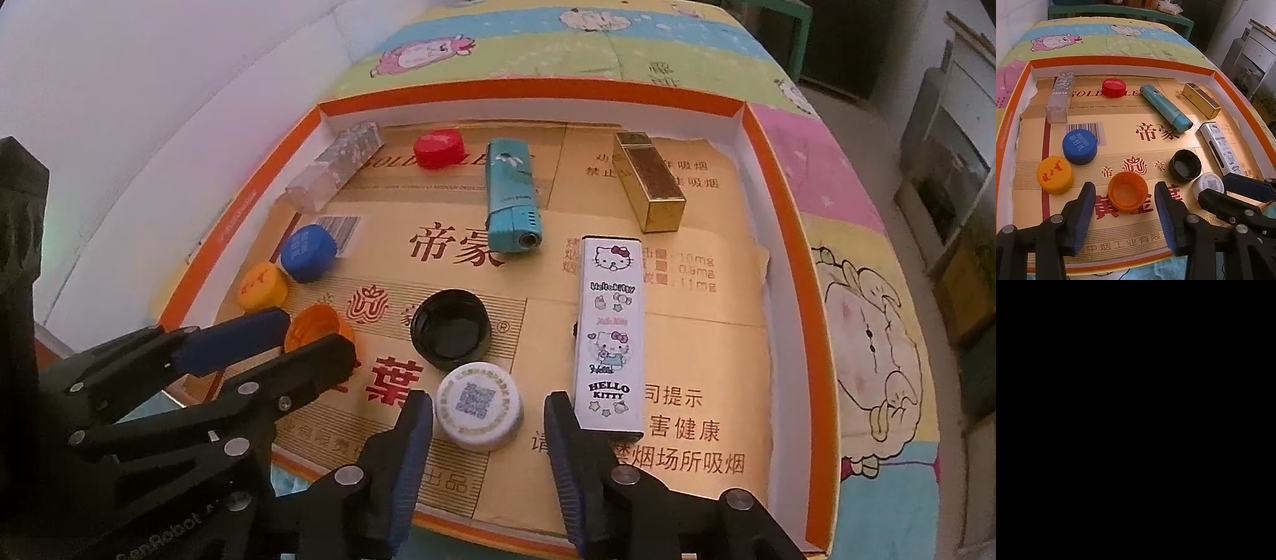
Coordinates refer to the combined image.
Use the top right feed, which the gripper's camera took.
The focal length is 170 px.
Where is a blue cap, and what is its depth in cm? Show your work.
Location: (1080, 147)
Endpoints: (1079, 128), (1079, 165)
Size in pixels = 165 - 128 = 37 px
True size: about 3.2 cm
Depth = focal length * true size / size in pixels = 170 * 3.2 / 37 = 14.7 cm
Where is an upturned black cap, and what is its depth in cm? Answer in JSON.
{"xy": [1185, 165], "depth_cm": 15.2}
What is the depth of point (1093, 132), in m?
0.160
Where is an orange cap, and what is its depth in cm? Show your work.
Location: (1128, 193)
Endpoints: (1112, 177), (1141, 205)
Size in pixels = sqrt((1141 - 1112)^2 + (205 - 177)^2) = 40 px
True size: about 3.1 cm
Depth = focal length * true size / size in pixels = 170 * 3.1 / 40 = 13.2 cm
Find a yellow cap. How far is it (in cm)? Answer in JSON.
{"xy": [1055, 175], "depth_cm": 11.9}
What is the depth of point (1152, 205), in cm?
13.2
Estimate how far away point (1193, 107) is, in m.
0.219
